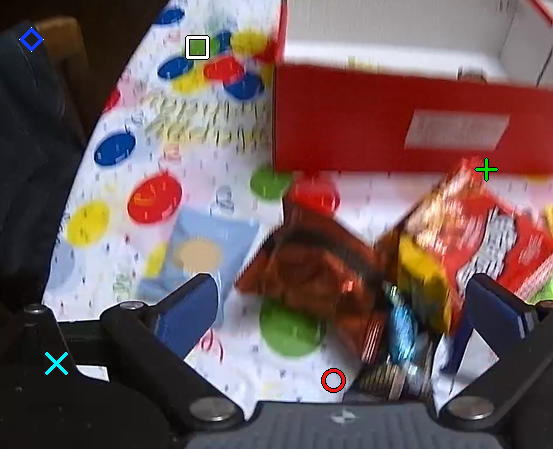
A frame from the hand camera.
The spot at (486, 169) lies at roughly 0.352 m from the camera.
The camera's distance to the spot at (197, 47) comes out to 0.473 m.
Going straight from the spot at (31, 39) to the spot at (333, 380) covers 0.528 m.
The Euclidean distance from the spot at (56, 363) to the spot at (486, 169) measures 0.367 m.
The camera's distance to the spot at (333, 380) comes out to 0.264 m.
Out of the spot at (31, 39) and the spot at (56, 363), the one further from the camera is the spot at (31, 39).
